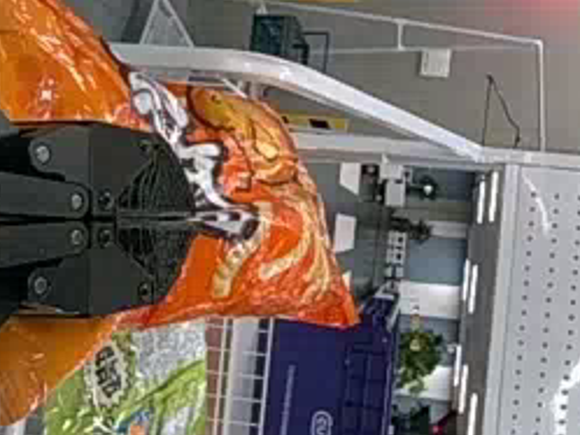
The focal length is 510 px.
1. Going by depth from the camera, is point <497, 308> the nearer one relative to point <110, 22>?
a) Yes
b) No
a)
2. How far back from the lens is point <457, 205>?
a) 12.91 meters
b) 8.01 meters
b)
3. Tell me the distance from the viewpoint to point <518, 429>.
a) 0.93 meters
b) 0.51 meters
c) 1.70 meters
b)
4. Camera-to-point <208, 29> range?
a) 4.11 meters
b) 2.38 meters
b)
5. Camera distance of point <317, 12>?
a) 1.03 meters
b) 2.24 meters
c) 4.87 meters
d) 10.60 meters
b)
